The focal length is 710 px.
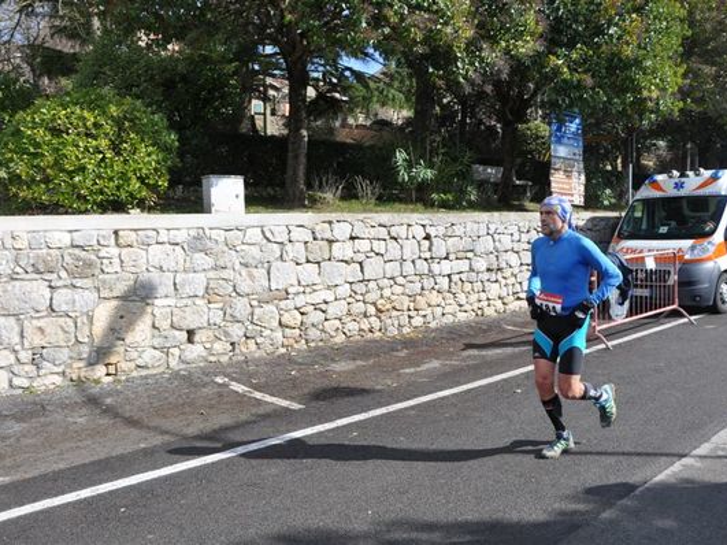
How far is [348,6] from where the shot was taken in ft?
29.5

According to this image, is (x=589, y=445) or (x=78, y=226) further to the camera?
(x=78, y=226)

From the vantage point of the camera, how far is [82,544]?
12.7 feet

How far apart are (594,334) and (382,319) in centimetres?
294

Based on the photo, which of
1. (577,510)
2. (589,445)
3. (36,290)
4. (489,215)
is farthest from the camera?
(489,215)

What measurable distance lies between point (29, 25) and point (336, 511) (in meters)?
19.0

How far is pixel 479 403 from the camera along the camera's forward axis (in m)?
6.64

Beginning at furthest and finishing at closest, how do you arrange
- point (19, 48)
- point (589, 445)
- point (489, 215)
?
point (19, 48) > point (489, 215) > point (589, 445)

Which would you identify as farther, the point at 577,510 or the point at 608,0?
the point at 608,0

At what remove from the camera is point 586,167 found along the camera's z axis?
18592 millimetres

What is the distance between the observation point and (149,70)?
1153 cm

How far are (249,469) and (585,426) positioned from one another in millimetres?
2726

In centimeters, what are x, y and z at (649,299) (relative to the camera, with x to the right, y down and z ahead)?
(469, 44, 1157)

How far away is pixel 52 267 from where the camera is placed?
7173mm

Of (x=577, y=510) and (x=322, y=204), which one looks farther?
(x=322, y=204)

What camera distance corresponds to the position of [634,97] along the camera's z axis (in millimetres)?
13719

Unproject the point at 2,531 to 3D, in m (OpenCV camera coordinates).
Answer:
(-2.07, 1.48, 4.05)

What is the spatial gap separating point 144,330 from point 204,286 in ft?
2.86

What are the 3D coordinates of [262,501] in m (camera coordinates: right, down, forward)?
(-0.63, 1.42, 4.40)

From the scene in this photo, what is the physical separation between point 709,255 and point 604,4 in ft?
16.0

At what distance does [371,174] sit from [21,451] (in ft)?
30.9

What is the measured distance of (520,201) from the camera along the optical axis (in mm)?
16505

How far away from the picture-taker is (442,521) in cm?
406
